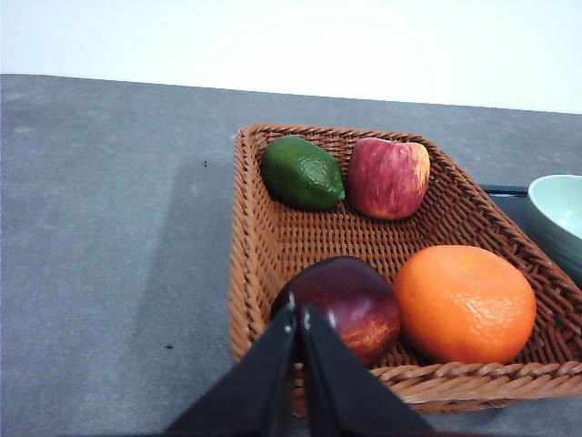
> So how far is point (178, 21) from point (165, 356), in metres? Roughly is fine.
0.54 metres
> Point (178, 21) farther than point (181, 203) by, in metres? Roughly is fine.
0.24 metres
> What's the range from the camera to point (229, 201), in metres? Roughly is fine.
0.40 metres
> Is the distance from the camera to point (246, 229) greater than the distance to point (192, 46)? Return a boolean.
False
> Tell me the distance from the viewpoint to point (165, 356). Give it in metres. Roughly is fine.
0.24 metres
> Distance between point (229, 201) and point (181, 203) please
Give it in metres. Roughly is fine.
0.04 metres
> distance from point (246, 229) to point (192, 46), in metres? Roughly is fine.
0.50 metres
> In this image, is point (461, 78) over 2 metres away from the camera? Return a boolean.
False
